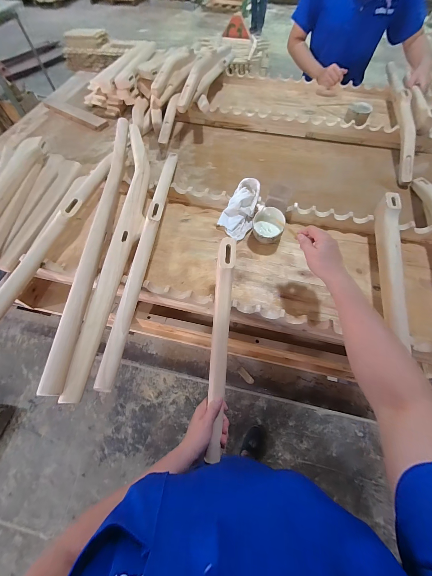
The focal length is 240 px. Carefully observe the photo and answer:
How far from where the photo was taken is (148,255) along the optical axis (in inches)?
21.60

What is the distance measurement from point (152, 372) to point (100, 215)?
103.1 cm

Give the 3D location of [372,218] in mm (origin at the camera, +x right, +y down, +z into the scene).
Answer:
(406, -180, 617)

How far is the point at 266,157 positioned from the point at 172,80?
1.447 feet

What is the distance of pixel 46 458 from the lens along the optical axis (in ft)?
3.743

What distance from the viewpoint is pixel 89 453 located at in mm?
1161

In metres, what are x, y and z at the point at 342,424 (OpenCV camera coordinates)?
(0.634, 0.684, 1.191)

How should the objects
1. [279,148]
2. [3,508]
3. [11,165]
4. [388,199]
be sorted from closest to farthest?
[388,199] < [11,165] < [279,148] < [3,508]

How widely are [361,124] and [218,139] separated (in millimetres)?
527

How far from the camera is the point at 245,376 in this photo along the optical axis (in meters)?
0.654

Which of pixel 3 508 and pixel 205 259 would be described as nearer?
pixel 205 259

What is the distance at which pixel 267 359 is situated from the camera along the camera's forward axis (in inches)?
25.72

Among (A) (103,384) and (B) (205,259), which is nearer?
(A) (103,384)

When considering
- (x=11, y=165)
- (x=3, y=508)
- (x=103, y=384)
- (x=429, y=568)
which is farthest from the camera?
(x=3, y=508)

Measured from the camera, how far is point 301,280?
0.580 m

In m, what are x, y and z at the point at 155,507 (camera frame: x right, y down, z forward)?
(-0.064, 0.232, 0.251)

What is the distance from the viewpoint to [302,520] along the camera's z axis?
23.7 centimetres

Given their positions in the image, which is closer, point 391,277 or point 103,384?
point 103,384

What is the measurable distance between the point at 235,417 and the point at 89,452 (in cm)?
74.3

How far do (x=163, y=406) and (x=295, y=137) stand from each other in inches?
55.36

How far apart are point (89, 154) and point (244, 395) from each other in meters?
1.314

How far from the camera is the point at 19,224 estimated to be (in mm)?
646

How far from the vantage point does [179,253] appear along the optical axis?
617 mm
